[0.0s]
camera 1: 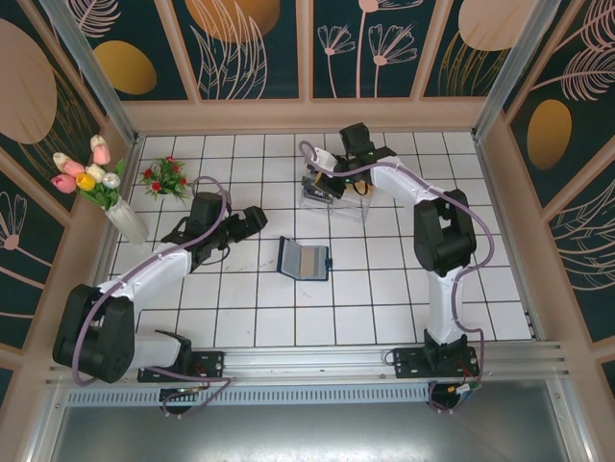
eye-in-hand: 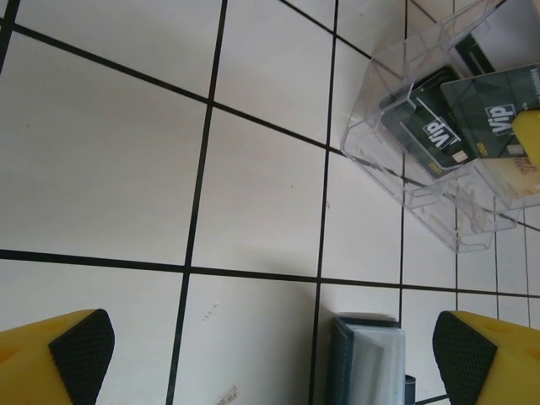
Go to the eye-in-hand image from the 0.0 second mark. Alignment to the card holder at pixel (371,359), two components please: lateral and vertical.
7.2 cm right and 13.2 cm down
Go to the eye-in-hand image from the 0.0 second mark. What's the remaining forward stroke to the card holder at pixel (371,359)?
Approximately 9.5 cm
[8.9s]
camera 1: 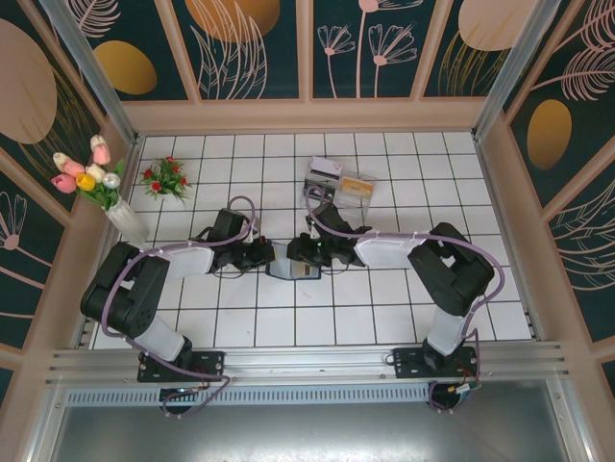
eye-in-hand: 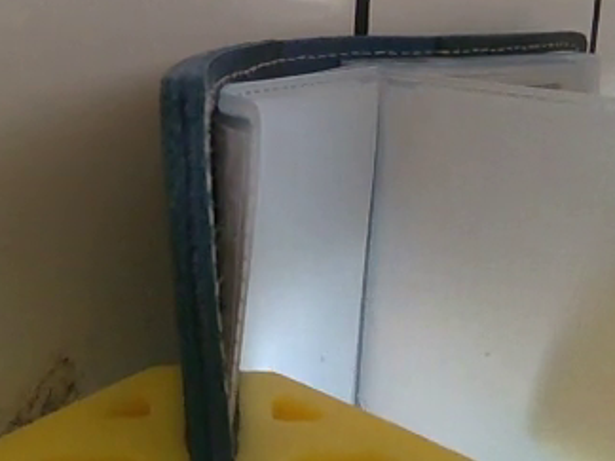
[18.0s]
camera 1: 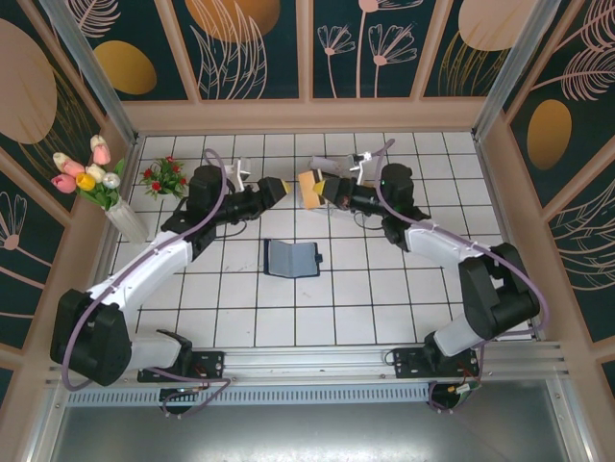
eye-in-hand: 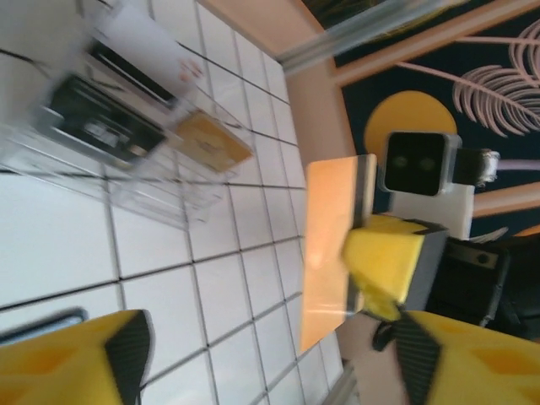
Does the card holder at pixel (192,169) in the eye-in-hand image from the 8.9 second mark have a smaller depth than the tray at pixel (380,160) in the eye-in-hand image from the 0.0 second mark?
Yep
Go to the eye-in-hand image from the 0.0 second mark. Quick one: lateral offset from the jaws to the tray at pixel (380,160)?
9.5 cm right
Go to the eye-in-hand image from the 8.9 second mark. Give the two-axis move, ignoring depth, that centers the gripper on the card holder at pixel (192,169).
0.3 cm left and 3.4 cm up
